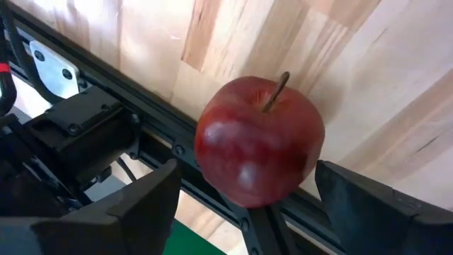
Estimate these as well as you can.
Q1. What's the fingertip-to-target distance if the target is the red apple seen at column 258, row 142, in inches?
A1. ~0.6 inches

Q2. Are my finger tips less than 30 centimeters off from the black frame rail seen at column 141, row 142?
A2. yes

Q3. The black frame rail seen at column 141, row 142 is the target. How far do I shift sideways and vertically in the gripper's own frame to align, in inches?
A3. 3.5 inches left; 1.1 inches down

